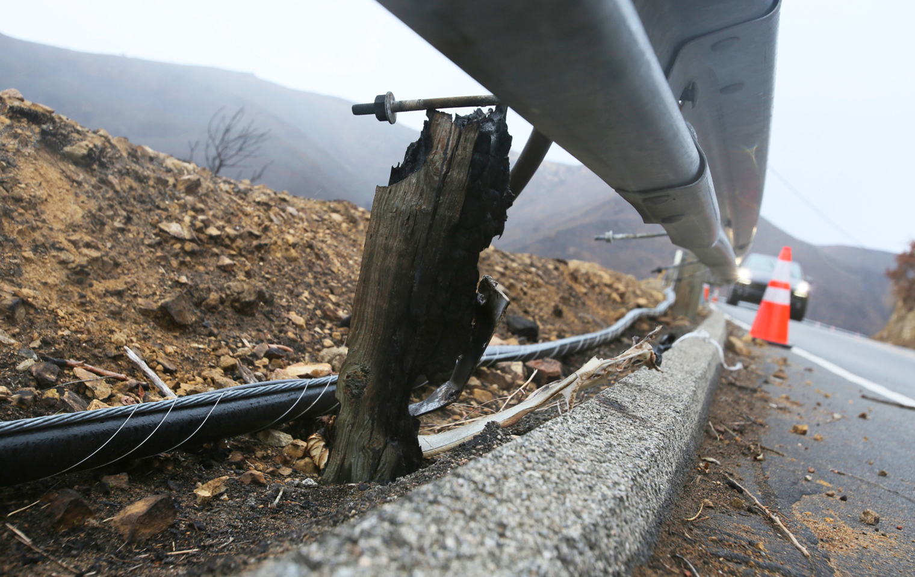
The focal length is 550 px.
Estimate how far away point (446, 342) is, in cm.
128.6
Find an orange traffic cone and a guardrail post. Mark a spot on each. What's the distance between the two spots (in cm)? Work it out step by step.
Orange traffic cone: at (776, 304), depth: about 402.5 cm
Guardrail post: at (688, 284), depth: about 430.5 cm
Difference in the image plane: about 54.4 cm
Depth difference = 430.5 - 402.5 = 28.0 cm
Distance = sqrt(difference in the image plane^2 + depth difference^2) = sqrt(54.4^2 + 28.0^2) = 61.2 cm
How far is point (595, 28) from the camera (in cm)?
87.9
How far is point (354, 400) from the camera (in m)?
1.25
